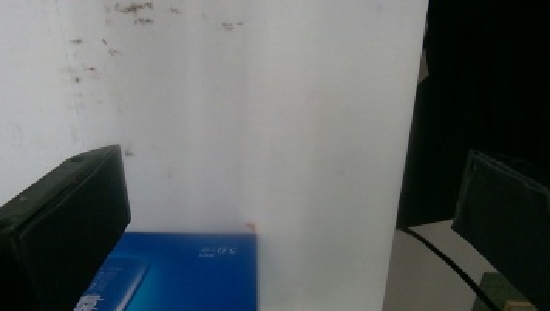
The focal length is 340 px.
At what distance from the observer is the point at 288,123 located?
301 mm

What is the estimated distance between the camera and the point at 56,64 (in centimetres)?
27.0

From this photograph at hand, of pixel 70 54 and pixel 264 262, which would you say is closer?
pixel 70 54

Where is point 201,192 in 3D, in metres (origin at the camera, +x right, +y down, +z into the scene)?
(-0.071, 0.035, 0.320)

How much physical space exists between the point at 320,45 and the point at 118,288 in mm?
253

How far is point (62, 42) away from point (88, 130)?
77 millimetres

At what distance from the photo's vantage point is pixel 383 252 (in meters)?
0.36

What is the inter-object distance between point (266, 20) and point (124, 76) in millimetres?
129

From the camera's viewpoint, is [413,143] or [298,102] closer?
[298,102]

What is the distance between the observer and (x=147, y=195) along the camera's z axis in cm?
31.8

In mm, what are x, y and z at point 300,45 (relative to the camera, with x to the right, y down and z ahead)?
(21, -92, 279)

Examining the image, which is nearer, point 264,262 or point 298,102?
point 298,102

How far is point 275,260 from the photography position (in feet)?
1.15

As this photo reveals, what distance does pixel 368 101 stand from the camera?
299 mm

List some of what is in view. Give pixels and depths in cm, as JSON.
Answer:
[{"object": "blue box", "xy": [186, 285], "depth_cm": 26.3}]

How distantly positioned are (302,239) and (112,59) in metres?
0.24

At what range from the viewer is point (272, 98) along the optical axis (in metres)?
0.29

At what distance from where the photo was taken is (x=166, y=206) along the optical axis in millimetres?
323
